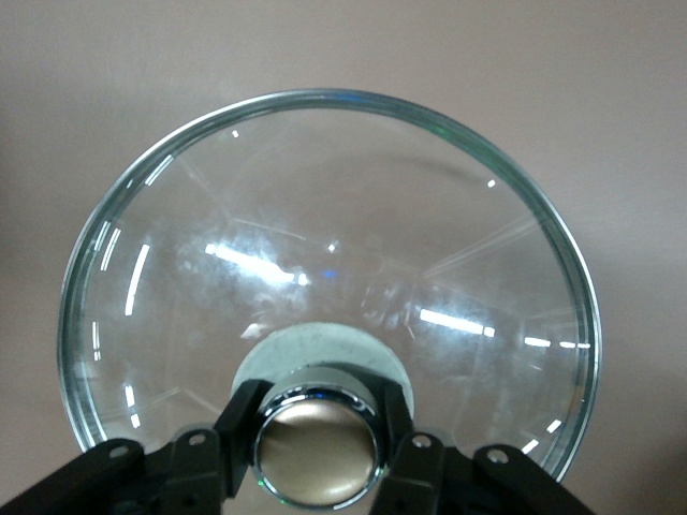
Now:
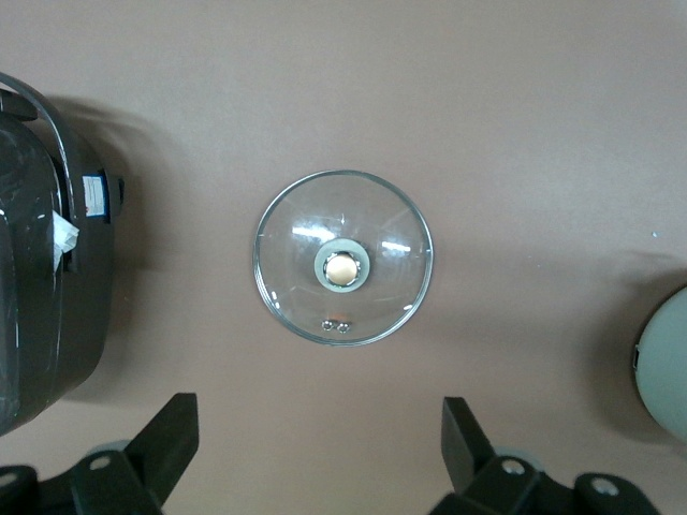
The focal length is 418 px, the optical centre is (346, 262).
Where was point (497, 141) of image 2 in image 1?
[536, 156]
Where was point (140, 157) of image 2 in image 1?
out of view
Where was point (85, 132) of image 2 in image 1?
out of view
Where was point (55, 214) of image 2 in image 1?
out of view
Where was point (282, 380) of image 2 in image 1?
hidden
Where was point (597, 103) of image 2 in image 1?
out of view
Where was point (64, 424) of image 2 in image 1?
out of view
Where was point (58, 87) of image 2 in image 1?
out of view
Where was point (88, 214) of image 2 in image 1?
out of view
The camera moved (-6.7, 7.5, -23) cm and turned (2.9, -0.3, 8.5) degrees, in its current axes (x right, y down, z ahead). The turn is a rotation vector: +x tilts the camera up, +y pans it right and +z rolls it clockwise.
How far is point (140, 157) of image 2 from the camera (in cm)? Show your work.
In image 1: out of view, so can't triangulate
Estimated depth ≈ 54.5 cm
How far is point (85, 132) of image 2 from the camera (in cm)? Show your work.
In image 1: out of view, so can't triangulate
Estimated depth ≈ 54.0 cm
